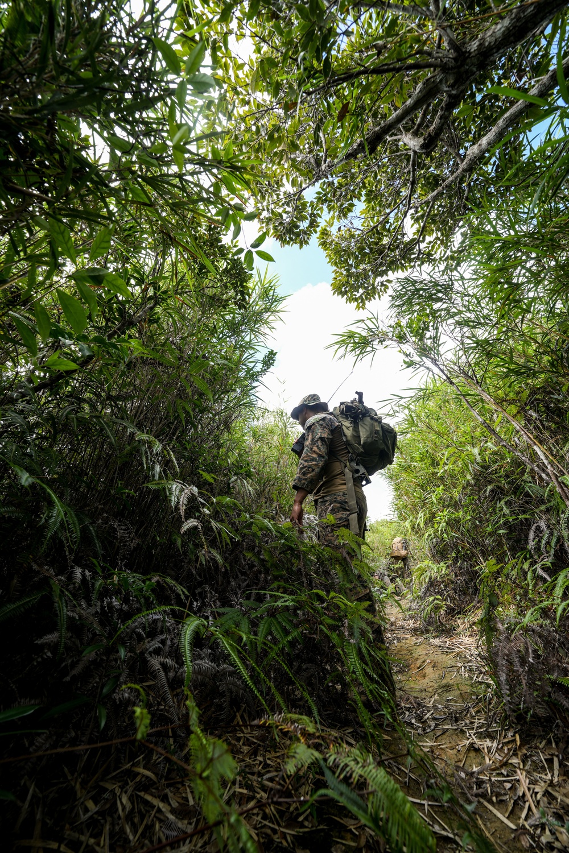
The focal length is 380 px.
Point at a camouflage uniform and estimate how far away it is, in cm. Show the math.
Pixel: (332, 489)
Edge pixels: (306, 397), (378, 643)
Size in pixels = sqrt((378 - 306)**2 + (643 - 397)**2) = 256 px
Physical size ~ 174.3 cm
Distance from the camera = focal length * physical size / size in pixels = 380 * 174.3 / 256 = 258.7 cm
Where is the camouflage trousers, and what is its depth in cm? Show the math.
Pixel: (330, 541)
Edge pixels: (330, 495), (379, 645)
Size in pixels = sqrt((379 - 330)**2 + (645 - 495)**2) = 158 px
Physical size ~ 104.7 cm
Distance from the camera = focal length * physical size / size in pixels = 380 * 104.7 / 158 = 251.8 cm
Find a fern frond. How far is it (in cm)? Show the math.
Pixel: (189, 641)
Edge pixels: (184, 686), (194, 616)
Size in pixels = sqrt((194 - 184)**2 + (686 - 616)**2) = 71 px
Physical size ~ 20.0 cm
Distance from the camera = focal length * physical size / size in pixels = 380 * 20.0 / 71 = 107.0 cm
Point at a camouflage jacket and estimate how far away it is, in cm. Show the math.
Pixel: (320, 454)
Edge pixels: (313, 492), (326, 412)
Size in pixels = sqrt((326 - 313)**2 + (492 - 412)**2) = 81 px
Physical size ~ 54.6 cm
Distance from the camera = focal length * physical size / size in pixels = 380 * 54.6 / 81 = 256.1 cm
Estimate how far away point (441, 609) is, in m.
2.549
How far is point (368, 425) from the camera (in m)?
2.758
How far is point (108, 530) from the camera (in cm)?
137.9
